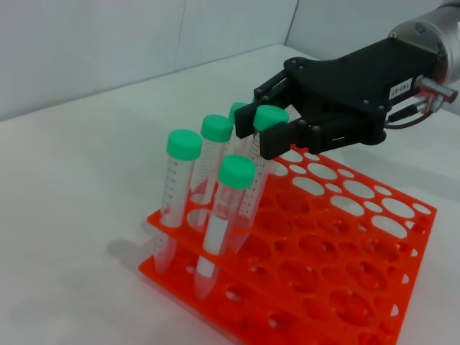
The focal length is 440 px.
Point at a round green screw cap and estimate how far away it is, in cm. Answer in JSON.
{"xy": [184, 141], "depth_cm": 24.7}
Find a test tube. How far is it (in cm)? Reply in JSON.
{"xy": [237, 172], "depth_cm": 23.9}
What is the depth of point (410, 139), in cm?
64.5
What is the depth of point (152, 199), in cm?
37.5
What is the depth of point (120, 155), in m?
0.418
